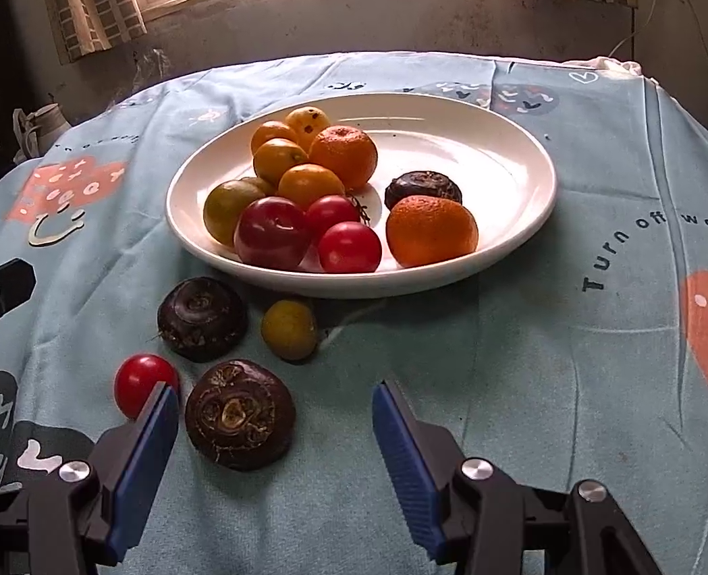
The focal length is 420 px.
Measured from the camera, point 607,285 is 0.189 m away.
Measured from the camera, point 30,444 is 0.148 m away.
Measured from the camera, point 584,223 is 0.226 m away.
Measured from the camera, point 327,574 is 0.112 m away.
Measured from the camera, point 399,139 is 0.327 m away.
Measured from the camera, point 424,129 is 0.328 m away.
